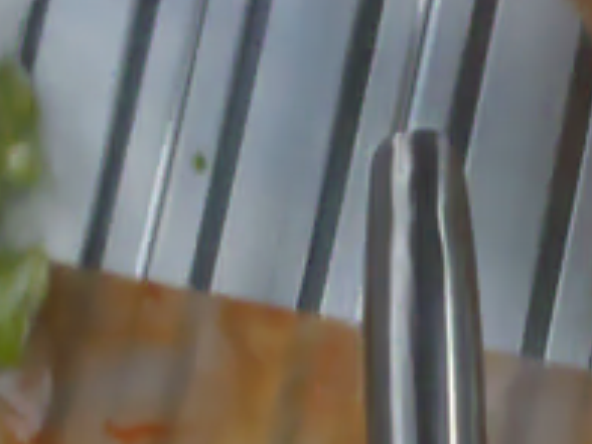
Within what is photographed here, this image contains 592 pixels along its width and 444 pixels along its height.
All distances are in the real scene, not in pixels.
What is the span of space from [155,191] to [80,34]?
6.6 cm

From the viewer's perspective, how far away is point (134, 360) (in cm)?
48.7

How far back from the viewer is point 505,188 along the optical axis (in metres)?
0.477

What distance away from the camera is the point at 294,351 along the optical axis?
1.567 feet

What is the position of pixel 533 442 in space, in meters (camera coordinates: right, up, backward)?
(0.080, -0.075, -0.455)

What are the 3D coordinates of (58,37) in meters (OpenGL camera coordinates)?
(-0.085, 0.066, -0.523)

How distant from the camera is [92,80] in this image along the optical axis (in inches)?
20.30

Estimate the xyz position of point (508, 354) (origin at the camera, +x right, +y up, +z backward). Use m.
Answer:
(0.073, -0.045, -0.463)

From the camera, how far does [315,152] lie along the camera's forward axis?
0.493 metres

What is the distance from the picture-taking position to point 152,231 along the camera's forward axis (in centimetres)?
49.8

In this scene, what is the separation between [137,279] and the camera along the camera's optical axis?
1.624ft

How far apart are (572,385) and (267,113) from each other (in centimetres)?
14.6

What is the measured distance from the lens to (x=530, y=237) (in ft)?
1.549

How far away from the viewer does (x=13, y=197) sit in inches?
19.77
